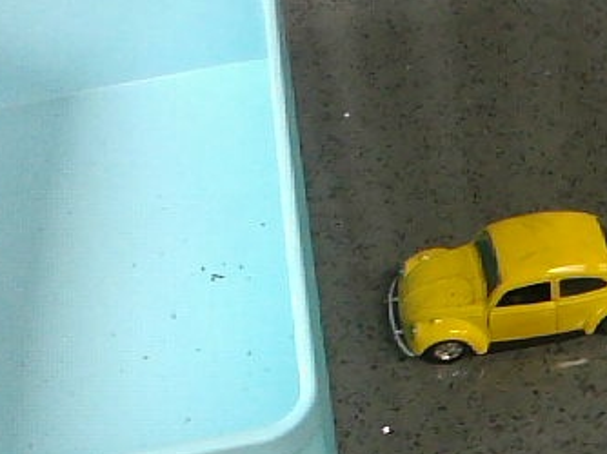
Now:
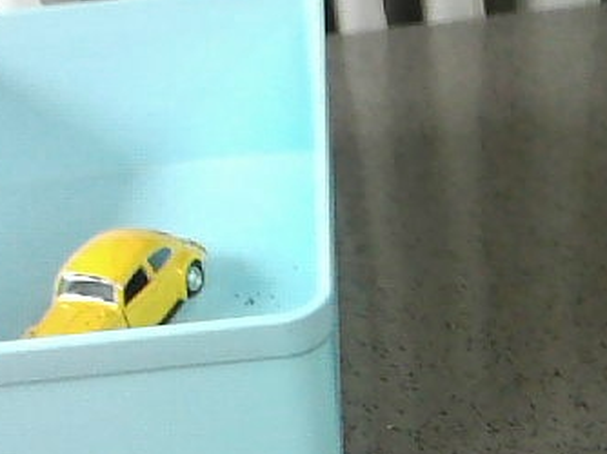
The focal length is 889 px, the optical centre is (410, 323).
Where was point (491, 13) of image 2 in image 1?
out of view
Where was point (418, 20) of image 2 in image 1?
out of view
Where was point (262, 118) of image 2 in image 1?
[205, 29]
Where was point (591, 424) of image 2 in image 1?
[601, 412]
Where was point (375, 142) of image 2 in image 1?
[336, 41]
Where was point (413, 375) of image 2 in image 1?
[406, 359]
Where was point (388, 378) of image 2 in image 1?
[379, 366]
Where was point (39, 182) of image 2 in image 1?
out of view
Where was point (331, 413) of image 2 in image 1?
out of view
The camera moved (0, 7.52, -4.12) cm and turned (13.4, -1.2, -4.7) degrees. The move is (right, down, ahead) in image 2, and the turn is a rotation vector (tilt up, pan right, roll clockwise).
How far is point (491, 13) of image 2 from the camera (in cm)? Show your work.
Same point in image 1: out of view, so can't triangulate
Depth by eye ~ 74.0 cm
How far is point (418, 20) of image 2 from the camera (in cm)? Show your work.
Same point in image 1: out of view, so can't triangulate
Depth by eye ~ 74.1 cm
